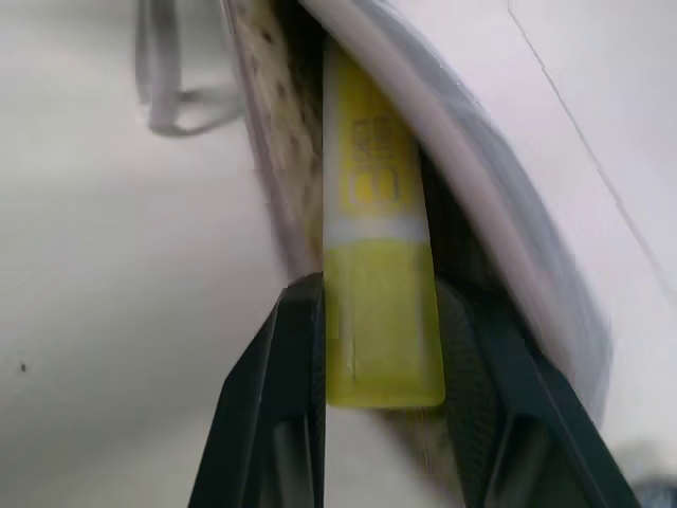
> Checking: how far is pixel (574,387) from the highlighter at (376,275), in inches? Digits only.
1.6
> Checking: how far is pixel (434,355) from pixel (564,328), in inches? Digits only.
1.0
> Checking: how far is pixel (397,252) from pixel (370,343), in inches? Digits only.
0.8
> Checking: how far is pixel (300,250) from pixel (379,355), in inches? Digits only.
1.6
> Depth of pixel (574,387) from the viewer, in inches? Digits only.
2.5
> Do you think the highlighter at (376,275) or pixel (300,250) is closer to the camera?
highlighter at (376,275)
